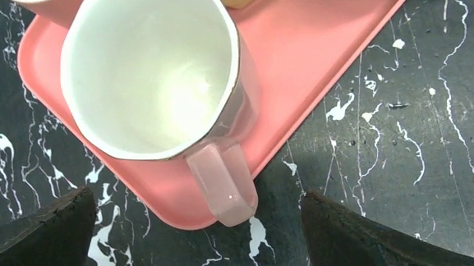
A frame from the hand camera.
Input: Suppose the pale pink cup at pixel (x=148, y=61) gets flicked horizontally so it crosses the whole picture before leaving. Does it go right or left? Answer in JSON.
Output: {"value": "right"}
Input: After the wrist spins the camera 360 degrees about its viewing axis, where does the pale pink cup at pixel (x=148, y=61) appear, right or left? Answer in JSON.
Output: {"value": "left"}
